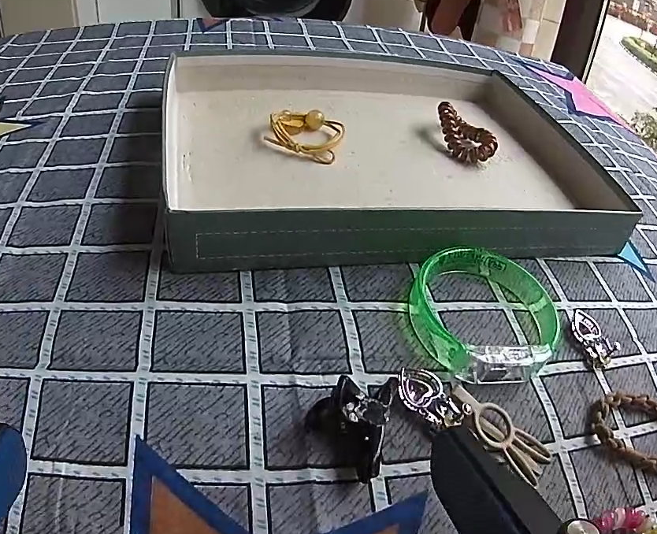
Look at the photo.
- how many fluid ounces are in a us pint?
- 16 fluid ounces
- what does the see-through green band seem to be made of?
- clear plastic
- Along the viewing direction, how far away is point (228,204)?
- 25.6 cm
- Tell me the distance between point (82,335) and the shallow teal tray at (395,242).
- 14.9 cm
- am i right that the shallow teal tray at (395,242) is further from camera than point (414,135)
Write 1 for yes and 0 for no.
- 0
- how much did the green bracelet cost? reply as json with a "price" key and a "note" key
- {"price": null, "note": "can't tell the price from a photo"}
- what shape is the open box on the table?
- rectangular and shallow
